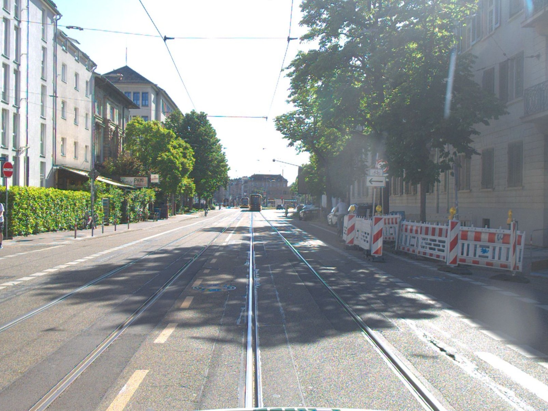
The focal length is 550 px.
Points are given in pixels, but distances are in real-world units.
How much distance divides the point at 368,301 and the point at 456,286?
107 inches

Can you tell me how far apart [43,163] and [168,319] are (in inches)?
1478

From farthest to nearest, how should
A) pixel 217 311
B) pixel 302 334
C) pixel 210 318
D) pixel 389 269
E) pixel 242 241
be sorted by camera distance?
pixel 242 241 → pixel 389 269 → pixel 217 311 → pixel 210 318 → pixel 302 334

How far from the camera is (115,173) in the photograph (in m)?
53.4

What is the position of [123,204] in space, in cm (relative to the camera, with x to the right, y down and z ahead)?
(-1155, -5, 4232)

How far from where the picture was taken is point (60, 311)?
768cm

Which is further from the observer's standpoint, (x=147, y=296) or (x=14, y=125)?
(x=14, y=125)

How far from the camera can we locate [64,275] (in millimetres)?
11704

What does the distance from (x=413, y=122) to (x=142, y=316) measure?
14.9 meters

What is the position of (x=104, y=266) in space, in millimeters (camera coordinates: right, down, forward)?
(-4068, 1407, 13268)

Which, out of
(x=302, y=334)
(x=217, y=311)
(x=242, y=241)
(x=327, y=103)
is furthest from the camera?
(x=327, y=103)

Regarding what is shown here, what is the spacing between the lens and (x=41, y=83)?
39794mm

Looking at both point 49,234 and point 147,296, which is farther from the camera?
point 49,234

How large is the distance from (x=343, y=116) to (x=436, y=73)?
6.16 m

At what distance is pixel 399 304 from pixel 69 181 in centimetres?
4247

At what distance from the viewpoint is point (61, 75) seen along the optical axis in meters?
44.0

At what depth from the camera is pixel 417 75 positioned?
19599 millimetres

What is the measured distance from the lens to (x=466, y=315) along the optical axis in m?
7.81

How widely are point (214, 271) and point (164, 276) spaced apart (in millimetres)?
1232

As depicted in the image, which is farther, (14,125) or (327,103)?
(14,125)

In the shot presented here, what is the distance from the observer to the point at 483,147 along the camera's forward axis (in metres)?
25.1

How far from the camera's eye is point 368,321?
7.23 meters

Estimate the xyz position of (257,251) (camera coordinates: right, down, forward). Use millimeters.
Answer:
(-519, 1388, 17379)
